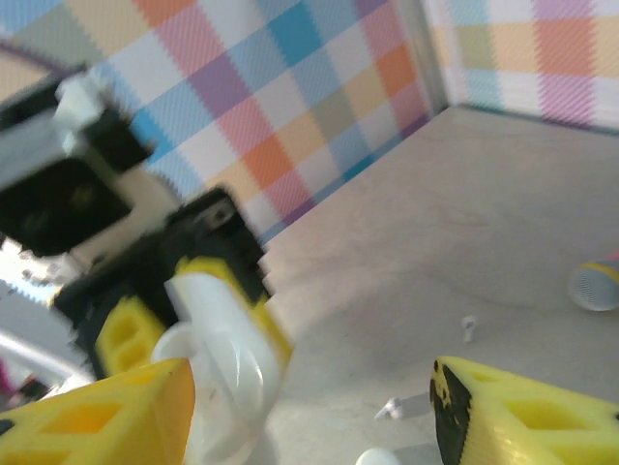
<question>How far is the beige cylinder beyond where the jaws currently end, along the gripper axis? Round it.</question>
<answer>26 cm</answer>
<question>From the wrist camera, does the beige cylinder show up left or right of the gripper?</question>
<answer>Right</answer>
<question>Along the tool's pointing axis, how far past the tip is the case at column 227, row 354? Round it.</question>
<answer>2 cm</answer>
